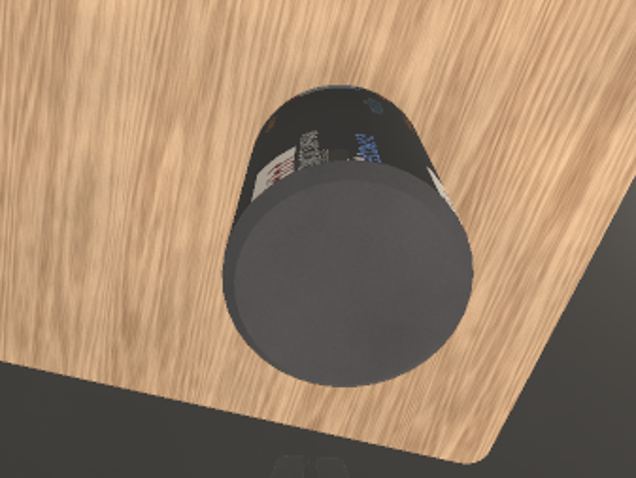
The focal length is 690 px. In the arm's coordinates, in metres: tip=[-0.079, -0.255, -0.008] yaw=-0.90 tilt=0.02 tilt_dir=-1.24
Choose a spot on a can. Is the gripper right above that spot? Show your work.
Can: pixel (344, 242)
Where the gripper would land: (311, 263)
Gap right in the picture ≈ 0.009 m
Gap up in the picture ≈ 0.007 m
Picture right, in the arm's axes = (cos(yaw), sin(yaw)) = (cos(-0.90), sin(-0.90)) = (0.622, -0.783)
Picture up, in the arm's axes = (-sin(yaw), cos(yaw)) = (0.783, 0.622)
Move = gap right × picture right + gap up × picture up = 0.009 × (0.622, -0.783) + 0.007 × (0.783, 0.622) = (0.011, -0.003) m
Goal = tip + move = (-0.079, -0.255) + (0.011, -0.003) = (-0.068, -0.258) m
Length of the move = √(0.011² + (-0.003)²) = 0.011 m
Lined up (within 0.02 m)? 0.011 < 0.02, so yes
